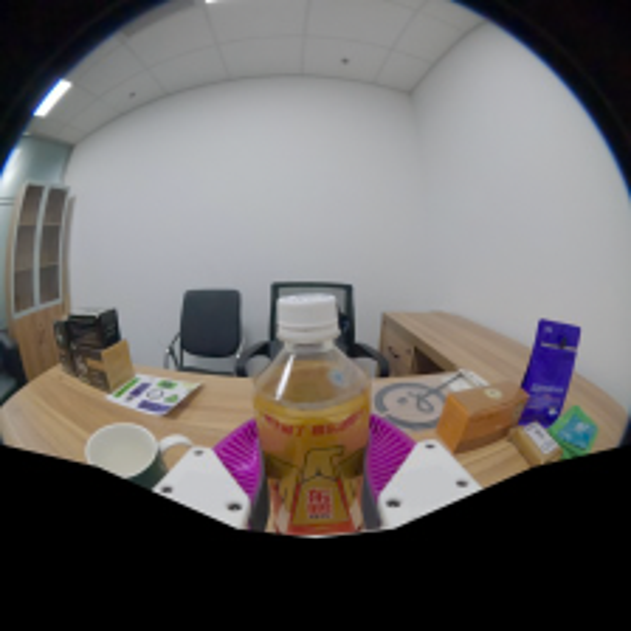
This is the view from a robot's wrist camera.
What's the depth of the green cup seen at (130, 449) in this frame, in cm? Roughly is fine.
16
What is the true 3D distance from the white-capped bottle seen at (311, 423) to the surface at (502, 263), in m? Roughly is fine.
1.19
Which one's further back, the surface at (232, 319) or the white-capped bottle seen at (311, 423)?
surface at (232, 319)
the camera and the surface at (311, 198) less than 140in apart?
yes
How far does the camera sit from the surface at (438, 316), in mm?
1236
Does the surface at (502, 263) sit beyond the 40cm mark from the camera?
yes
